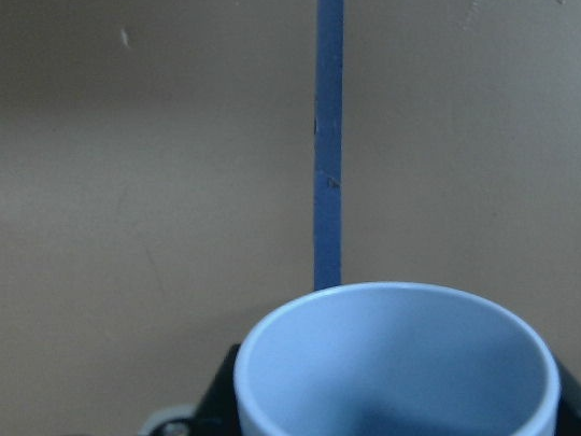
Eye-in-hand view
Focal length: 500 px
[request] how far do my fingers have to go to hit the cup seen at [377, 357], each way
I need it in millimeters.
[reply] left 2 mm, up 4 mm, back 7 mm
